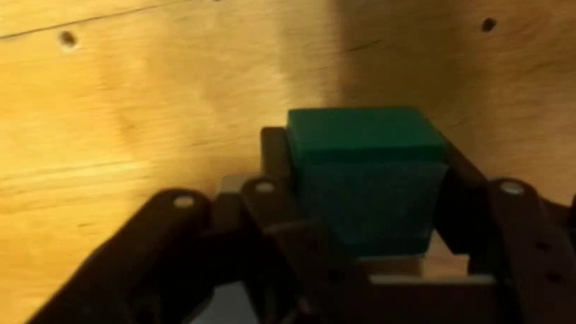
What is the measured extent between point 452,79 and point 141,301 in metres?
0.176

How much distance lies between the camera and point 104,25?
0.258 meters

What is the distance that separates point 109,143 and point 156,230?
0.191 m

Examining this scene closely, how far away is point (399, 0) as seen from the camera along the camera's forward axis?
22.0 cm

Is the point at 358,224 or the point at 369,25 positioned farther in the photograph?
the point at 369,25

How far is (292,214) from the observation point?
0.372 feet

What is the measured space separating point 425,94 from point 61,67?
7.39 inches

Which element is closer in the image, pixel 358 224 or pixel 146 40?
pixel 358 224

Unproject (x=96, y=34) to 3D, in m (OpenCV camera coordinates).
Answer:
(-0.098, -0.065, 0.260)

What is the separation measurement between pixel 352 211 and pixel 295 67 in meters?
0.111

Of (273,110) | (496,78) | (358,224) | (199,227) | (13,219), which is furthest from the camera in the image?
(13,219)

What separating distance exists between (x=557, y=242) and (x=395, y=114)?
6.8 cm

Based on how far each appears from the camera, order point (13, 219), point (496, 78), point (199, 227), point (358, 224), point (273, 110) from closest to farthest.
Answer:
point (199, 227) → point (358, 224) → point (496, 78) → point (273, 110) → point (13, 219)

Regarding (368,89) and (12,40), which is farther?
(12,40)

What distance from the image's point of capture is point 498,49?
8.52 inches

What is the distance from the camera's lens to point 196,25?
246mm

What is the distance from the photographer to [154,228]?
0.106m

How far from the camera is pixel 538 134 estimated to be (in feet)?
0.734

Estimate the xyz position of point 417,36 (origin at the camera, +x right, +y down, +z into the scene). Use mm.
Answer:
(55, -54, 223)

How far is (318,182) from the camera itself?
14.2 centimetres

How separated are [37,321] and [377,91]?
18.1cm

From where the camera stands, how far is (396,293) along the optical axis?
0.312ft

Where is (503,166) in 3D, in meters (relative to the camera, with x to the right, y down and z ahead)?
(0.093, 0.002, 0.232)
